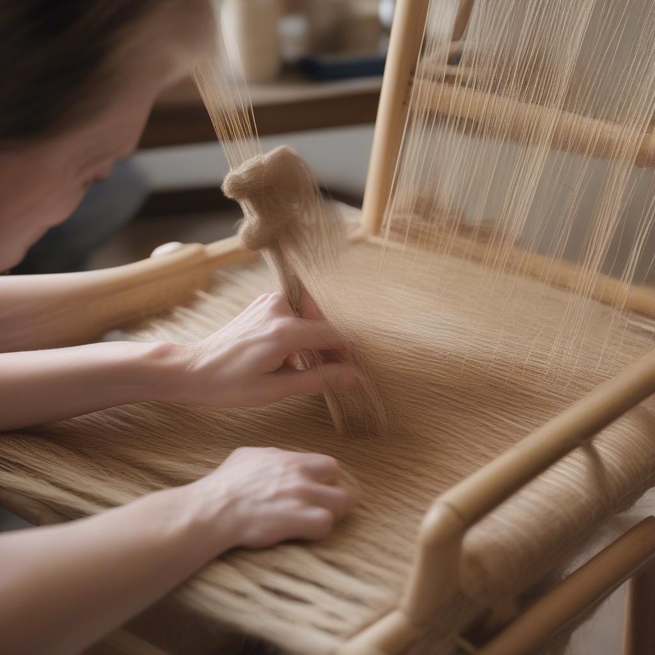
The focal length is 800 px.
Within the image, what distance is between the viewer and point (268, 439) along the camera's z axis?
0.66 m

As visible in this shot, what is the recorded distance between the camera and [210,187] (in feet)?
7.02

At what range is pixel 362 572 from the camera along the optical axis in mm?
534

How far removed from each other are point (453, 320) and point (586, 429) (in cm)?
27

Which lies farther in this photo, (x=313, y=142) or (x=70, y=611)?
(x=313, y=142)

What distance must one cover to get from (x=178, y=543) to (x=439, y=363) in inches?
12.5

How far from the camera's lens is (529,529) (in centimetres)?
55

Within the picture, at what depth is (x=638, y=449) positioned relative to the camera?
0.65 meters

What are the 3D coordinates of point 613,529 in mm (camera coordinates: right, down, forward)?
(317, 224, 894)

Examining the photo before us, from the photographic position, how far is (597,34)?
2.44ft

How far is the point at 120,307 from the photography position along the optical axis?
822 mm

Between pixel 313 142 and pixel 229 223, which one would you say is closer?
pixel 229 223

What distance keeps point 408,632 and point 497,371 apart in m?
0.31

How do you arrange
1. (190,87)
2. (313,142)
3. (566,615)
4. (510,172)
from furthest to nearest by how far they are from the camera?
(313,142) > (190,87) > (510,172) > (566,615)

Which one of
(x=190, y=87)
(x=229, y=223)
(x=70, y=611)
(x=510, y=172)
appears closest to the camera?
(x=70, y=611)

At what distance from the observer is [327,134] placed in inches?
96.7

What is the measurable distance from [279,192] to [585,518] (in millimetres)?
328

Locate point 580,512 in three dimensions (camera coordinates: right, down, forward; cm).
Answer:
(18, 14, 59)

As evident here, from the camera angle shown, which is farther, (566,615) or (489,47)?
(489,47)

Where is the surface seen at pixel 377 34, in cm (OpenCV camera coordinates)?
(12, -72, 199)

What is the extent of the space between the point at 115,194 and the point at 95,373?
1.53 meters

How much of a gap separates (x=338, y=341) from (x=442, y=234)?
26cm

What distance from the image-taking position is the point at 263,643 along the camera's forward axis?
0.62 m
